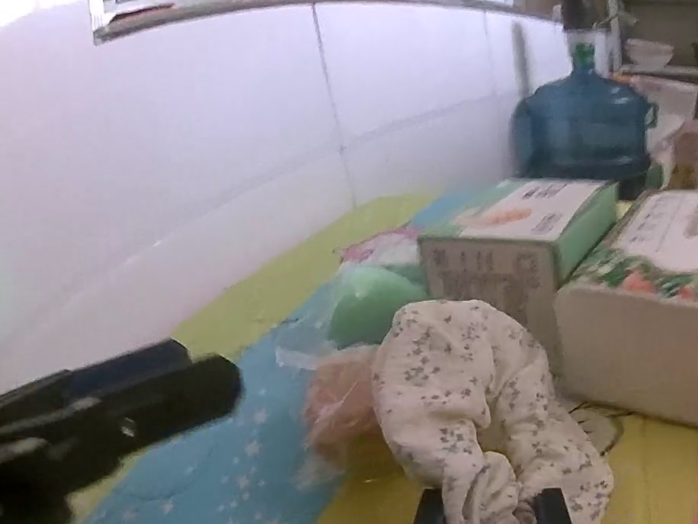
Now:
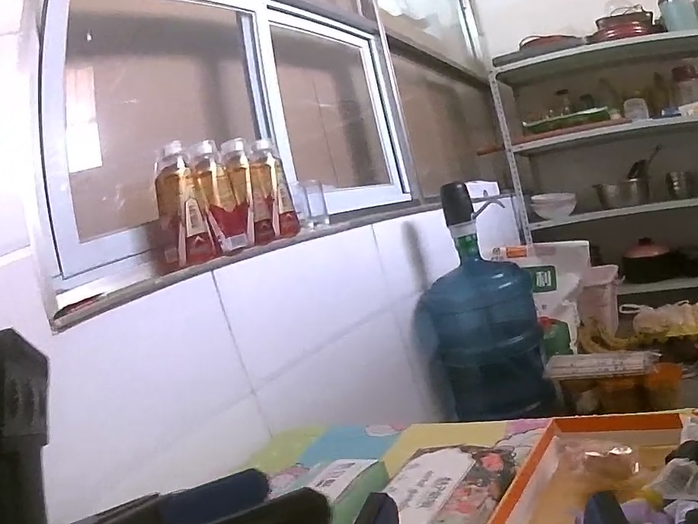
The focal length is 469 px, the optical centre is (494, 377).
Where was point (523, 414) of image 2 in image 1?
hidden
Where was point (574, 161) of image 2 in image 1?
[674, 17]
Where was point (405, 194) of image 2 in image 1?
[508, 0]
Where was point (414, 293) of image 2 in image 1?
[515, 94]
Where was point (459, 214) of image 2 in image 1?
[580, 20]
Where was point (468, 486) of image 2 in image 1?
out of view
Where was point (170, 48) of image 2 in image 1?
out of view
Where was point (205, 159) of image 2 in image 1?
out of view
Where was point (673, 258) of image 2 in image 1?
out of view
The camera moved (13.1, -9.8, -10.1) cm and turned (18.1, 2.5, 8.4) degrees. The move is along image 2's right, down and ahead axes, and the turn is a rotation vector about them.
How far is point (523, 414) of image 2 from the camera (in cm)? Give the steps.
Match in image 1: hidden, so can't triangulate
Depth by eye ≈ 113.8 cm
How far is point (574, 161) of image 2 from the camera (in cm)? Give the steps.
Match in image 1: (674, 17)
Lens distortion: too large to triangulate
Depth by eye ≈ 207.8 cm
